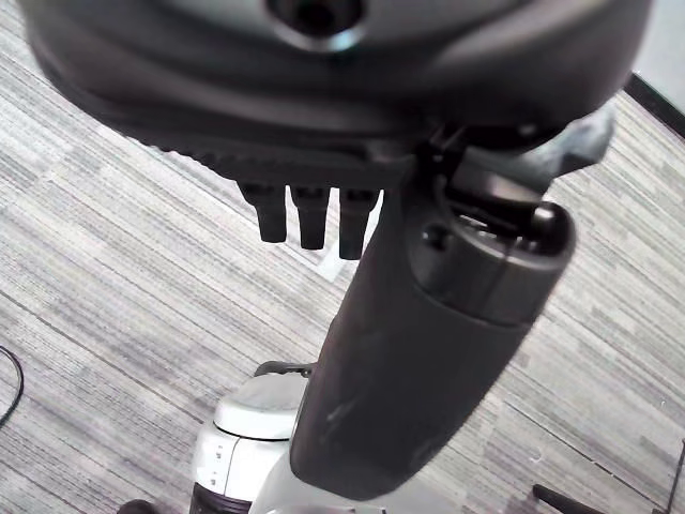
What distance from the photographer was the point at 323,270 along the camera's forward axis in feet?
2.195

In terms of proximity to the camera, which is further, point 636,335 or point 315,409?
point 636,335

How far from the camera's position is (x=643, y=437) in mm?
752

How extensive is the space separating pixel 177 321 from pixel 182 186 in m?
0.265

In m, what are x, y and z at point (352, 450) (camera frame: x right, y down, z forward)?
(0.003, 0.050, 0.088)

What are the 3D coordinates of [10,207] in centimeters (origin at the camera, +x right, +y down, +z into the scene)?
(-58.4, -11.0, 55.3)

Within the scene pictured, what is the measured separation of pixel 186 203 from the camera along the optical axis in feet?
2.066

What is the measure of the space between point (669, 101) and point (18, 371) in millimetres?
1760

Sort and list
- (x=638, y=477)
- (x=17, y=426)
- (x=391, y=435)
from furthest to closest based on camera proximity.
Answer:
1. (x=638, y=477)
2. (x=17, y=426)
3. (x=391, y=435)

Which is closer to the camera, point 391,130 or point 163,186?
point 391,130

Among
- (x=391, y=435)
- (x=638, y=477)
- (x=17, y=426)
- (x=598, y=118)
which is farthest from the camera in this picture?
(x=638, y=477)

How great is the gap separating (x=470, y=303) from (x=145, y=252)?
0.661 m

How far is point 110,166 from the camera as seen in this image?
611mm

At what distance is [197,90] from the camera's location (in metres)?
0.047

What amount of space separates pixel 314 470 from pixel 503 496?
756mm

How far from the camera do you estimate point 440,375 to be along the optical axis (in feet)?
0.234

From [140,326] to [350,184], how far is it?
0.618 meters

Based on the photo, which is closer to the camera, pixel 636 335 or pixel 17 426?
pixel 17 426

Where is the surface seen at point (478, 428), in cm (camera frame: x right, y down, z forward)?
(28.3, 33.3, 66.9)

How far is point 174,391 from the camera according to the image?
21.84 inches

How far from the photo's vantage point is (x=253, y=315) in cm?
61.3

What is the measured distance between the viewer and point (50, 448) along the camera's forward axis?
0.495 meters
